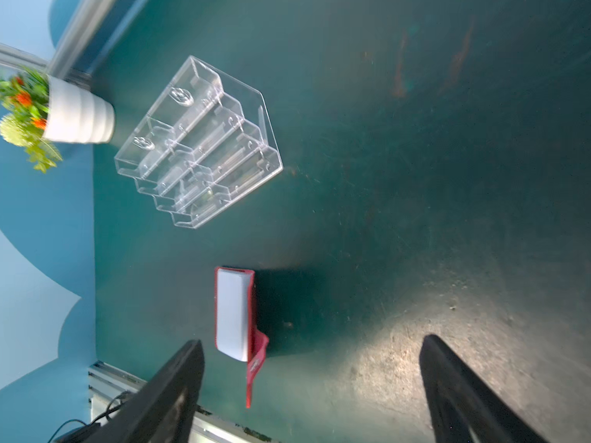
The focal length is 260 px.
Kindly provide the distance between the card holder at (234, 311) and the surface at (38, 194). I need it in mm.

They're about 655mm apart.

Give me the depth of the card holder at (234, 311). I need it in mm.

I'd estimate 328mm.

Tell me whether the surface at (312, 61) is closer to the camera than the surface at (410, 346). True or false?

False

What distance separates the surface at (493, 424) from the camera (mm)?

That's 67mm.

